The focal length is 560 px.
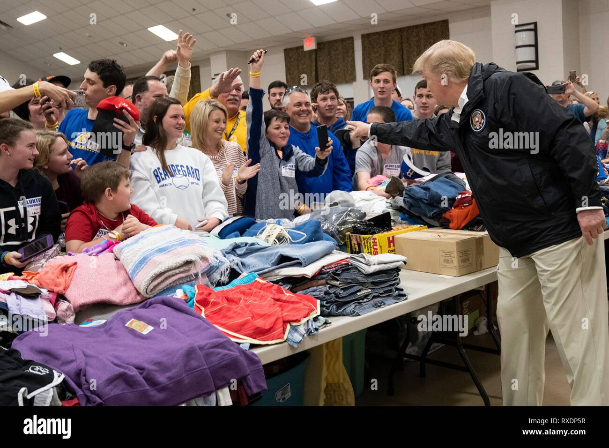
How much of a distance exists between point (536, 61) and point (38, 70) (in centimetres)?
1245

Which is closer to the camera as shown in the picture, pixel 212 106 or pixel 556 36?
pixel 212 106

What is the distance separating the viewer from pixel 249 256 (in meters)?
2.27

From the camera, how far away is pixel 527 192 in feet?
6.88

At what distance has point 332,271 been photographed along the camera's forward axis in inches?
86.8

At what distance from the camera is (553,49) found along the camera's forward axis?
8156 millimetres

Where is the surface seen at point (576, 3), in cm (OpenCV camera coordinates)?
(412, -333, 846)

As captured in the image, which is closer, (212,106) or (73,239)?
(73,239)

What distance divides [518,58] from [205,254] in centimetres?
761

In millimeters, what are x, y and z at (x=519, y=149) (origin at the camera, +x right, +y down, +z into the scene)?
(801, -277, 2084)

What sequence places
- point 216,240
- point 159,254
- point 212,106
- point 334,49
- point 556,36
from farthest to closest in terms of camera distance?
point 334,49 > point 556,36 > point 212,106 > point 216,240 > point 159,254

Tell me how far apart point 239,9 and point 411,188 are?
798cm

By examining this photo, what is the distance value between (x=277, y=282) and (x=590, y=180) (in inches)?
47.0

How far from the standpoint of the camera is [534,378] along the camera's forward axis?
2344mm

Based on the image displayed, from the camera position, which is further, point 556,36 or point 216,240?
point 556,36

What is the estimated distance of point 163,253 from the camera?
78.7 inches

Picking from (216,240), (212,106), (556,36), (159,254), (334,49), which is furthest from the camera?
(334,49)

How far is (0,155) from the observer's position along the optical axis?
230cm

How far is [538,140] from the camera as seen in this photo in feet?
6.70

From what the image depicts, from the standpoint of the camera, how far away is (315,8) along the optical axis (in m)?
9.72

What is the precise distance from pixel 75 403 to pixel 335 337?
90 cm

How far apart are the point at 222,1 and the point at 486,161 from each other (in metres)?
8.60
